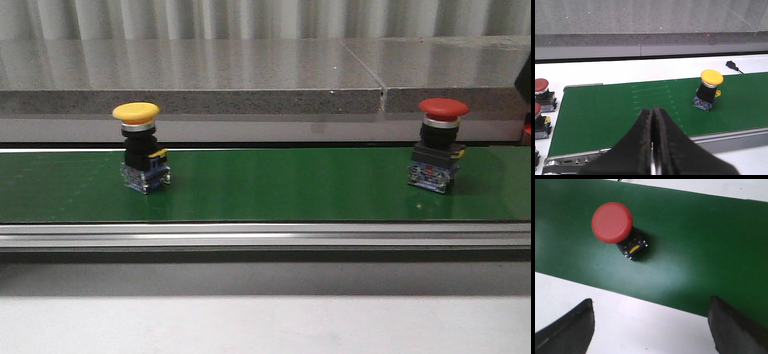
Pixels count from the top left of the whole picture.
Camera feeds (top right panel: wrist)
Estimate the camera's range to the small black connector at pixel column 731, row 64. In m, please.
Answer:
About 0.573 m.
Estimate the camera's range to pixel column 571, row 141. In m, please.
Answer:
About 0.284 m.
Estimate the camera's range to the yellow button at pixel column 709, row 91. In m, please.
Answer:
About 0.322 m.
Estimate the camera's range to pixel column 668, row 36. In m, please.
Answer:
About 0.539 m.
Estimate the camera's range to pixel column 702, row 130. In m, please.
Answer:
About 0.312 m.
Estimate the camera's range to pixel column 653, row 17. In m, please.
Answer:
About 0.609 m.
